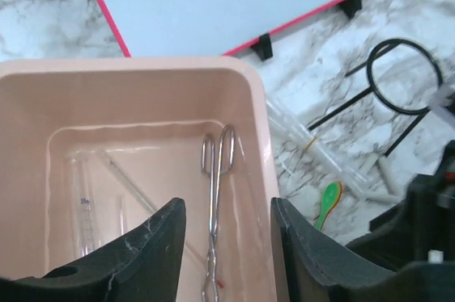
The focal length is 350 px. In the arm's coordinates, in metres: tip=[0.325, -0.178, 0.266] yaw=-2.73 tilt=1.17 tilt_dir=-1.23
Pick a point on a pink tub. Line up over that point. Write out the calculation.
Pink tub: at (120, 68)
Where the gripper would land: (198, 243)
Error right in the picture ≈ -0.071 m
Error up in the picture ≈ 0.119 m
Picture right, in the arm's axes = (cos(yaw), sin(yaw)) = (cos(-2.73), sin(-2.73)) = (-0.916, -0.400)
Picture up, in the arm's axes = (-sin(yaw), cos(yaw)) = (0.400, -0.916)
Move = error right * picture right + error up * picture up = -0.071 * (-0.916, -0.400) + 0.119 * (0.400, -0.916) = (0.113, -0.081) m
Goal = tip + move = (0.325, -0.178) + (0.113, -0.081) = (0.438, -0.259) m
Length of the move = sqrt(0.113^2 + (-0.081)^2) = 0.139 m
Lined up before moving (within 0.02 m)? 0.139 >= 0.02, so no
